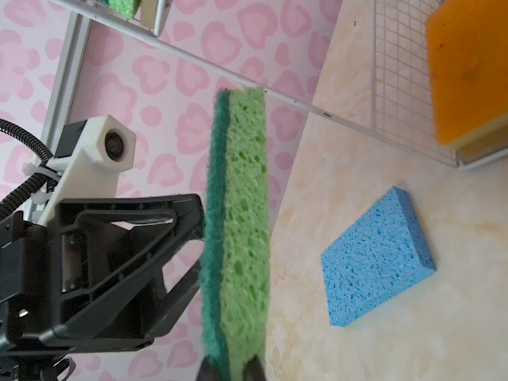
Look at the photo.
If you reflected this image in a mirror held along its side edge, would the reflection show the blue sponge at [376, 259] to the left or right of the green sponge at [235, 259]?
=> Left.
Suppose a hand passes sideways just in front of the lens, blocking the green sponge at [235, 259] earlier than the blue sponge at [376, 259]. From which side, left or right, did it enter?
=> Left.
